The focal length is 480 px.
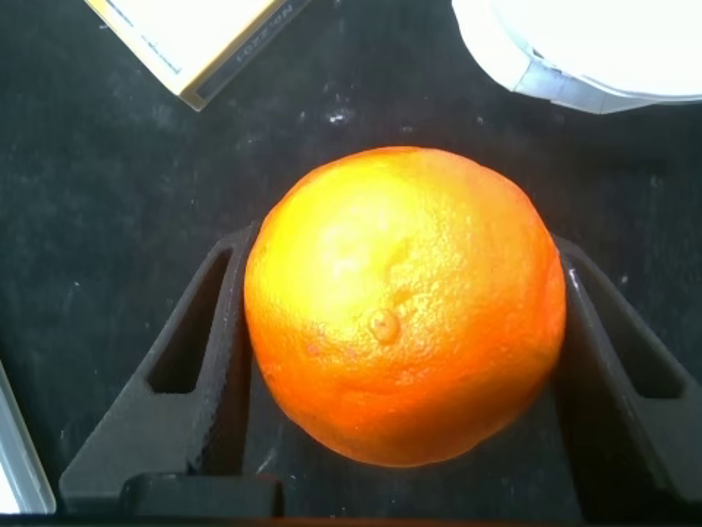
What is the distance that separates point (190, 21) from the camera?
0.122m

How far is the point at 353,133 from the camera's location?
13.8cm

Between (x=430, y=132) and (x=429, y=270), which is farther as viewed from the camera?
(x=430, y=132)

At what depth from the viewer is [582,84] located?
0.386 feet

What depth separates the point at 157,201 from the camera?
14.4 cm

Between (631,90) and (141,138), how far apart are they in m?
0.131

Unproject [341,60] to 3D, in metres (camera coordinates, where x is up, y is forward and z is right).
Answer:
(0.058, 0.137, -0.003)

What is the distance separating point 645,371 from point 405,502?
0.088 m

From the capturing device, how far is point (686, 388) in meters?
0.080

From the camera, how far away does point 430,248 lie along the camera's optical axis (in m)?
0.081

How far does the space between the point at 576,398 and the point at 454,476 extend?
0.064m

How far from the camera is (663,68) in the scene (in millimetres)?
101

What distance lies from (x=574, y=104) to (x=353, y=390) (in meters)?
0.104

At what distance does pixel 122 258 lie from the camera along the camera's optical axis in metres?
0.145

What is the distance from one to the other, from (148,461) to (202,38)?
10.2cm

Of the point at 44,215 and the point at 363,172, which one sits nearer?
the point at 363,172

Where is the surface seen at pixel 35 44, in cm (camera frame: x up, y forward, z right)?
(6.5, 14.3, -9.4)

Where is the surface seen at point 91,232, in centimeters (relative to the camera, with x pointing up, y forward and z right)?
(1.0, 14.6, -7.9)

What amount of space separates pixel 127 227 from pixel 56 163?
0.029m

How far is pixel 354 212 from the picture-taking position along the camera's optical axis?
8.5cm

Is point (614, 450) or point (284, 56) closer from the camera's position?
point (614, 450)
